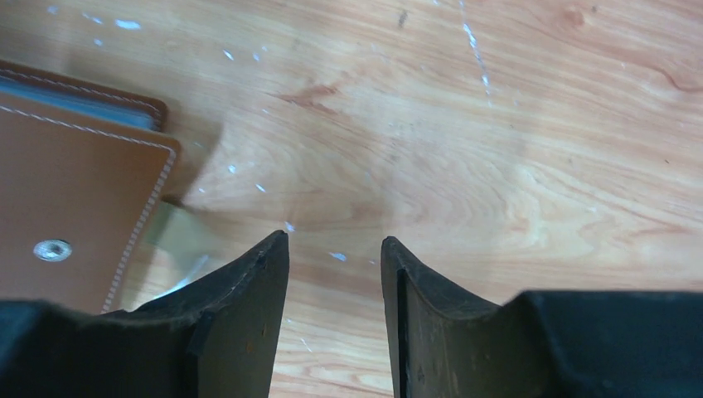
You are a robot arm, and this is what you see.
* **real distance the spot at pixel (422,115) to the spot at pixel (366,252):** 65mm
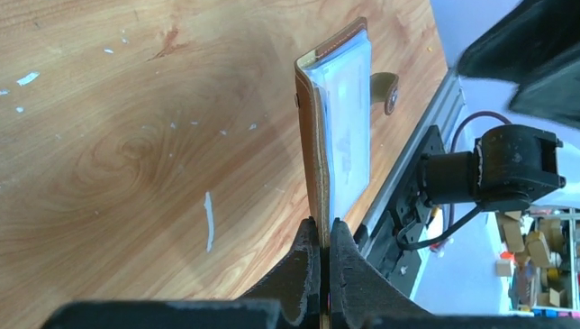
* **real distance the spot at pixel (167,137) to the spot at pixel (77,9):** 68mm
